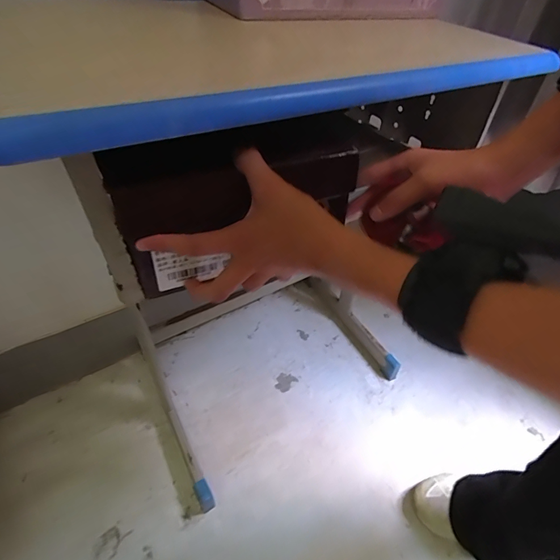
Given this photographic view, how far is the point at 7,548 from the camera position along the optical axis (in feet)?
2.29

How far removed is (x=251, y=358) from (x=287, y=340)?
0.340 feet

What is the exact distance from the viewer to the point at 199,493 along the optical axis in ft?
2.29

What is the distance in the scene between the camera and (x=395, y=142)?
2.007ft

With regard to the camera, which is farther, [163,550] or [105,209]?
[163,550]

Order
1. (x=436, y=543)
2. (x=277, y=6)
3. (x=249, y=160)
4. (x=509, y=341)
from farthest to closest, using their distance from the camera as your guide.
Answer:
1. (x=436, y=543)
2. (x=277, y=6)
3. (x=249, y=160)
4. (x=509, y=341)

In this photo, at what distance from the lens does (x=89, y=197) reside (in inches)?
10.27

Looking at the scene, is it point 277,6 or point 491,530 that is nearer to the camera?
point 277,6

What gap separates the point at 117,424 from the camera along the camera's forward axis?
836 millimetres

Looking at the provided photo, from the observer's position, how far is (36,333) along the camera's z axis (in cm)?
77.9

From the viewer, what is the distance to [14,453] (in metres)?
0.80

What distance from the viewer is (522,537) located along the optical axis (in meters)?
0.58

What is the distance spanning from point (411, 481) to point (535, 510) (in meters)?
0.22

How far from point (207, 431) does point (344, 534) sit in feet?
1.05

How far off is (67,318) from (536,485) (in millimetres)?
888

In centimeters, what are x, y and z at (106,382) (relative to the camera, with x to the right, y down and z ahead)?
(-37.9, 21.6, 89.4)

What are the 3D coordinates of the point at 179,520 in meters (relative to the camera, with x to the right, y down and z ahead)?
(-0.171, 0.412, 0.728)

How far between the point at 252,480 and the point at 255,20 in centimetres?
77.6

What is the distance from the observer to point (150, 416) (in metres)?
0.84

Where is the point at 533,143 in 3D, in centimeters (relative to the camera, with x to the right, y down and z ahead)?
(19.8, -10.7, 25.8)

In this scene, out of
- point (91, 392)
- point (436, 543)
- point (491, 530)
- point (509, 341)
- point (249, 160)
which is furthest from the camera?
point (91, 392)

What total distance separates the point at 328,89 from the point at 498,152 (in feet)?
0.48

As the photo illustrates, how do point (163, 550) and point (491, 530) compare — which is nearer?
point (491, 530)
